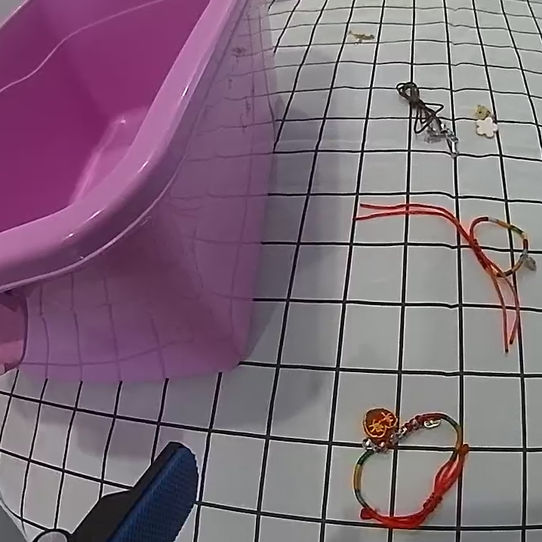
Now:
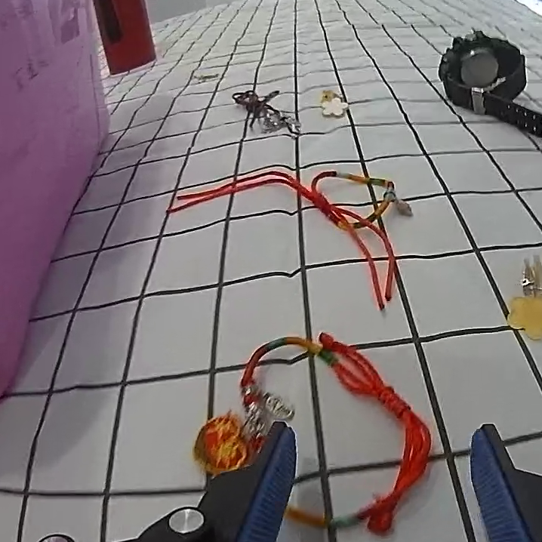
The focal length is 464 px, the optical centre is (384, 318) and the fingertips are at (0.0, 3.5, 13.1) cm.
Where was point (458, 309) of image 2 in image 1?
out of view
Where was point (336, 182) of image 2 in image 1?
[486, 225]
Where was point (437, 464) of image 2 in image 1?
[518, 453]
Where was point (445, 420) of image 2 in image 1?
[527, 429]
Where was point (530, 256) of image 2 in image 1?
out of view
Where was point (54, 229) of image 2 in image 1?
[259, 220]
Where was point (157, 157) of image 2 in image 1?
[333, 146]
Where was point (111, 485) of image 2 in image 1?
[333, 438]
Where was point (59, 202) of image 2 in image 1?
[261, 196]
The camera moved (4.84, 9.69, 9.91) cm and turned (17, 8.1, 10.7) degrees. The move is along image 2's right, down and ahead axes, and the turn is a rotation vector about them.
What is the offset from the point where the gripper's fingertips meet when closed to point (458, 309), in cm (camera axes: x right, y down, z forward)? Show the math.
In image 1: out of view, so can't triangulate
Depth by eye ≈ 18.1 cm
Right of the camera = (x − centre x) × depth / focal length = (458 − 384) × 18.1 / 464 = 2.9 cm
Down from the camera = (y − centre y) × depth / focal length = (309 − 318) × 18.1 / 464 = -0.4 cm
From the fingertips = (right, down, depth) − fingertips = (2.9, -0.4, 18.1) − (0.0, 3.5, 13.1) = (2.9, -3.9, 5.0) cm
If I closed now, would that point be between the fingertips? no
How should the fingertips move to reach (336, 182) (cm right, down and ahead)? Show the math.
In image 1: (486, 225)
Lens distortion: small
With the camera's turn undone = (486, 225) rotated by (-17, -8.1, -10.7) degrees = (412, 353)
Shift in y = 353 − 182 = 171 px
Pixels from centre = 353 − 318 = 35 px
Depth = (focal length × move down − pixels from centre × move ahead) / shift = (464 × 9.69 − 35 × 9.91) / 171 = (4496.16 − 346.85) / 171 = 4149.31 / 171 = 24.3 cm
Right of the camera ≈ -2.6 cm
Down from the camera ≈ -7.4 cm
From the fingertips = (right, down, depth) − fingertips = (-2.6, -7.4, 24.3) − (0.0, 3.5, 13.1) = (-2.6, -10.9, 11.2) cm
If I closed now, would that point be between the fingertips? no
